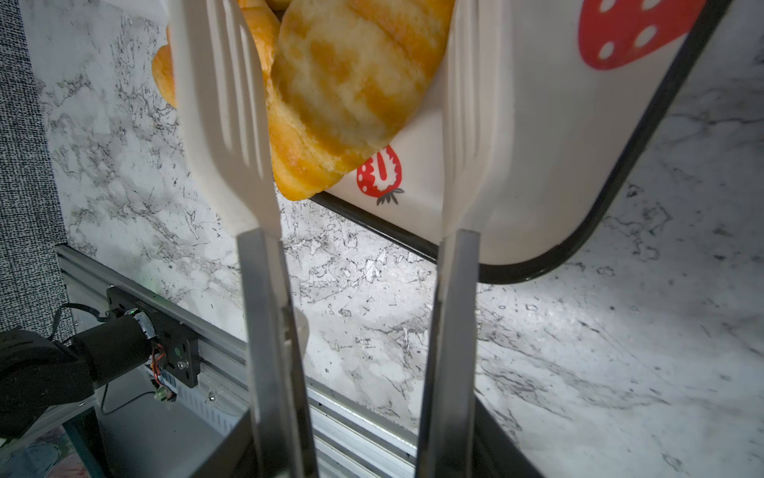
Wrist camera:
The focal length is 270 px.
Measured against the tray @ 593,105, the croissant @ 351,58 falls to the left in the image.
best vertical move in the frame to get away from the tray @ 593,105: down
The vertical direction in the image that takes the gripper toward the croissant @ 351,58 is up.
